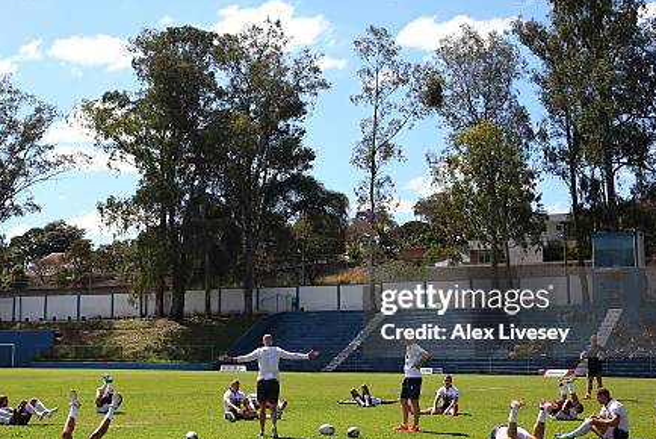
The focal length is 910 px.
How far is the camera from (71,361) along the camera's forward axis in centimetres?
6078

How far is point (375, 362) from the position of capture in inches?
2145

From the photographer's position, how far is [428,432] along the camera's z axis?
1826 centimetres

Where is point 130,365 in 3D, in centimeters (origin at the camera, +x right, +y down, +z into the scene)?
(-1275, 943, 5833)

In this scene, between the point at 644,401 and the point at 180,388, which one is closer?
the point at 644,401

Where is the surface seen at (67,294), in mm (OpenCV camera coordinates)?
(-21101, 6064, 72742)

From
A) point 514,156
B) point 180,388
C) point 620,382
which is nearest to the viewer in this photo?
point 180,388

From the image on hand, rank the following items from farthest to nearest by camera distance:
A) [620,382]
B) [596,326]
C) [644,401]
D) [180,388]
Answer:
[596,326] → [620,382] → [180,388] → [644,401]

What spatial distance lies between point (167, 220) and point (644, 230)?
109 ft

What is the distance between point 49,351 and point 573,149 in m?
38.3

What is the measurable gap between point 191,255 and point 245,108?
1233cm

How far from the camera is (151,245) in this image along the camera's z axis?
217 ft

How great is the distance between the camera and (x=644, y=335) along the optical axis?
166 feet

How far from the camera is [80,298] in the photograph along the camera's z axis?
71941mm

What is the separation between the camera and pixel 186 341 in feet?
207

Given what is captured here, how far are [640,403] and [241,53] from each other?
162ft

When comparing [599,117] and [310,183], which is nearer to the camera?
[599,117]

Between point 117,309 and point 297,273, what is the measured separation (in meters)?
14.7

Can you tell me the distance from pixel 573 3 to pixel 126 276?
3694cm

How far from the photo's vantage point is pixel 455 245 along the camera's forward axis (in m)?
70.7

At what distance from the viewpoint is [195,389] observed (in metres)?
32.0

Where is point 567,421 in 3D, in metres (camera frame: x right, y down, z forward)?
(5.11, 4.31, 19.80)

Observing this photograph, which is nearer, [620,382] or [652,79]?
[620,382]
